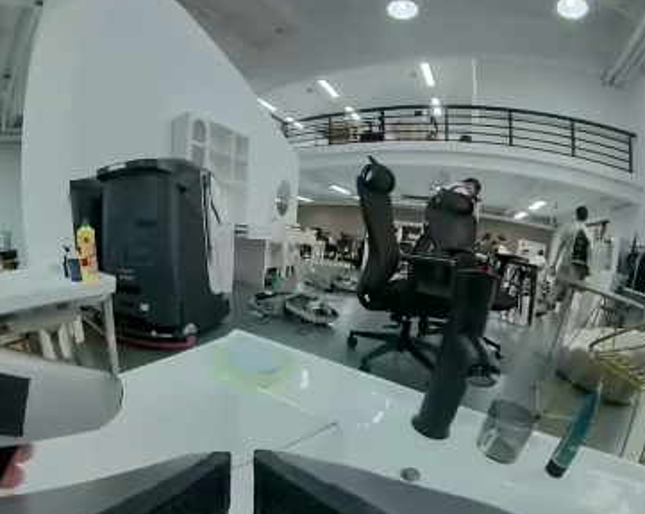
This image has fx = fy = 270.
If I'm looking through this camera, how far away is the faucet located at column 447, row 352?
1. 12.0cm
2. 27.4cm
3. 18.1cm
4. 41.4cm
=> 2
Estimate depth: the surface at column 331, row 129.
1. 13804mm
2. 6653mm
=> 2
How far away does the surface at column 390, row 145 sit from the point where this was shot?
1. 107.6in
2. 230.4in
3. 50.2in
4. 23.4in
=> 2
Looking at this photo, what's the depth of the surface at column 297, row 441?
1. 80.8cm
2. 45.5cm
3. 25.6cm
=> 3
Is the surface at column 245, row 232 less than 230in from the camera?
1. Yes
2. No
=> 1
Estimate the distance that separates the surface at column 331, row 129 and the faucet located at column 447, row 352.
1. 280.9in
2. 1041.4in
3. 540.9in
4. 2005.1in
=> 1
